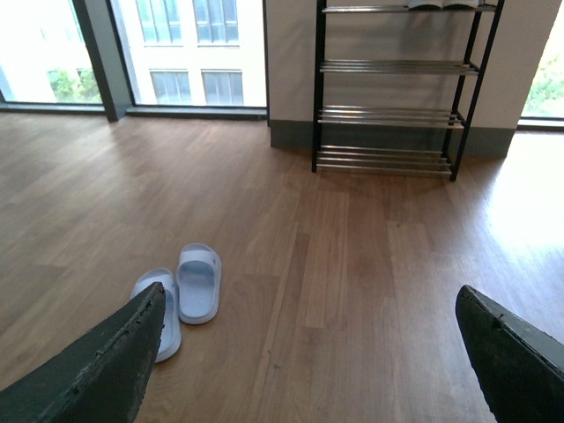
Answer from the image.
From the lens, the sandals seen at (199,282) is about 80 cm away.
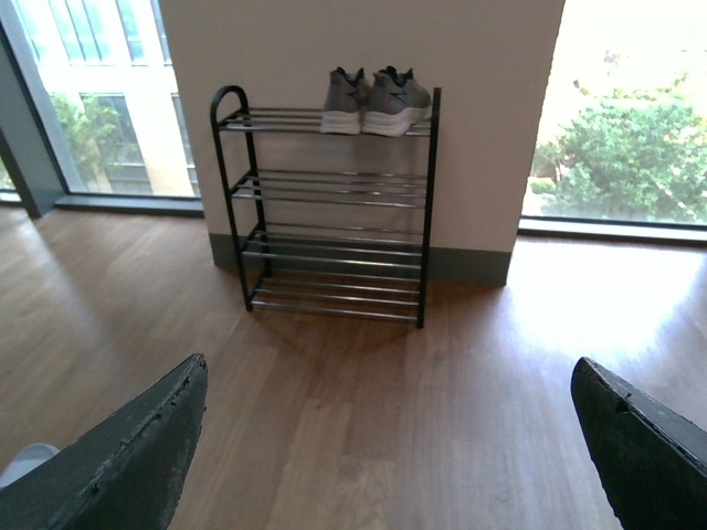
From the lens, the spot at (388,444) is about 82 cm away.
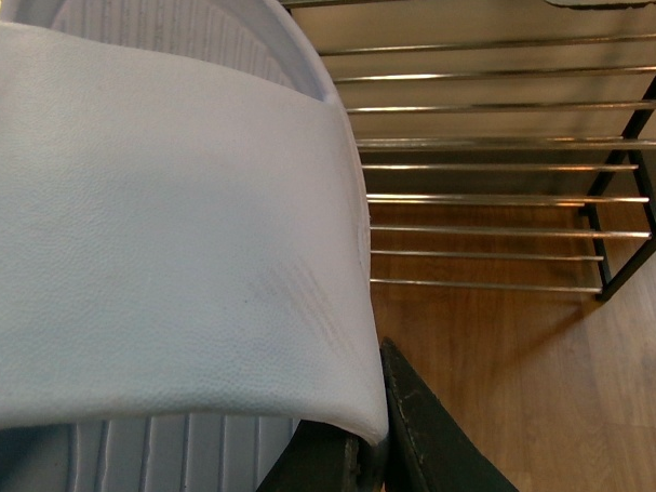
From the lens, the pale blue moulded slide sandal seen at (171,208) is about 7 cm away.
